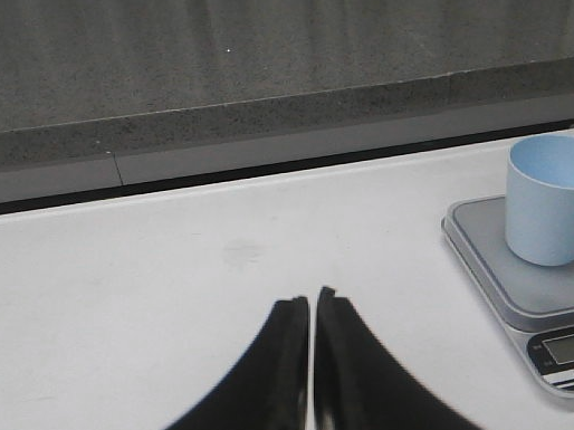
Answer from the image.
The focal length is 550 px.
Q: Distance of point (x=544, y=328) from the lens? Roughly is fine. Answer in a sentence.
A: From the viewpoint of this photo, point (x=544, y=328) is 39 cm away.
Q: Give the depth of point (x=254, y=322) relative to the camera. Roughly is fine. Answer in a sentence.
A: Relative to the camera, point (x=254, y=322) sits at a depth of 45 cm.
Q: Is point (x=112, y=288) at a shallower depth than point (x=15, y=422)?
A: No
Q: What's the depth of point (x=335, y=424) in this frame? Roughly is fine. Answer in a sentence.
A: In camera coordinates, point (x=335, y=424) has a depth of 8 cm.
Q: Is point (x=312, y=86) nearer to the camera than point (x=212, y=327), or the other way round? Answer in a sentence.
A: Looking at point (x=212, y=327) and point (x=312, y=86), the camera sits closer to point (x=212, y=327).
Q: how far apart point (x=15, y=422) and point (x=335, y=424)
Roughly is fine. Answer in a sentence.
A: Measured in 3D, the distance from point (x=15, y=422) to point (x=335, y=424) is 39 cm.
Q: what's the real distance point (x=544, y=328) to point (x=312, y=86)
Roughly is fine. Answer in a sentence.
A: From point (x=544, y=328) to point (x=312, y=86) it is 33 cm.
Q: Now find how far point (x=254, y=322) is from point (x=212, y=327). Roughly is fine. Answer in a sentence.
A: The distance from point (x=212, y=327) to point (x=254, y=322) is 3 cm.
